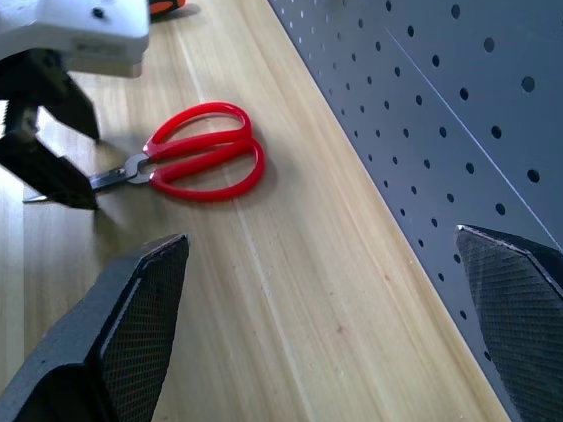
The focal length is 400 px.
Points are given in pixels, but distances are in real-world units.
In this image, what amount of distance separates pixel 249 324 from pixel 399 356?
3.42 inches

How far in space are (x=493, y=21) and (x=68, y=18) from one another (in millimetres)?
181

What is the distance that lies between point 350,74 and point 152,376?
9.92 inches

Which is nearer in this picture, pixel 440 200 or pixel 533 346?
pixel 533 346

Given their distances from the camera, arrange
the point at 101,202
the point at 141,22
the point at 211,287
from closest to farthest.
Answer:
1. the point at 141,22
2. the point at 211,287
3. the point at 101,202

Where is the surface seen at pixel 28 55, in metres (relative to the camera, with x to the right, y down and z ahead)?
(-0.116, -0.072, 0.183)

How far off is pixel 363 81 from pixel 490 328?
210mm

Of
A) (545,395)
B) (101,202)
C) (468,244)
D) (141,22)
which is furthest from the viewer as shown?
(101,202)

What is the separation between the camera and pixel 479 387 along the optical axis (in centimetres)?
21.2

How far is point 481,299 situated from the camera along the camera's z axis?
91 mm

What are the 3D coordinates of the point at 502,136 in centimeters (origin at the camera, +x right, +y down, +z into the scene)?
(9.2, -3.1, 16.3)

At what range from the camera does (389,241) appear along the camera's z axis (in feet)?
0.860

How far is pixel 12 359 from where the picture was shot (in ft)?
0.705

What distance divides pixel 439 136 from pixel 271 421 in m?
0.169

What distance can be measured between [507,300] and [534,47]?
0.343 ft

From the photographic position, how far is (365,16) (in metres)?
0.237

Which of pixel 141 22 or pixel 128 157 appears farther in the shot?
pixel 128 157

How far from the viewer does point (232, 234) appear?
0.260 meters

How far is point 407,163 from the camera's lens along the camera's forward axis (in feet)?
0.783

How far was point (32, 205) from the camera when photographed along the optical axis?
269 mm

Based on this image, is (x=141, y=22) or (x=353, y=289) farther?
(x=353, y=289)

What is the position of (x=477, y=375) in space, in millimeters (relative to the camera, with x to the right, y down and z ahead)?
(110, 92, 216)

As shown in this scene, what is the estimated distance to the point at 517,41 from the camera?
0.143 metres
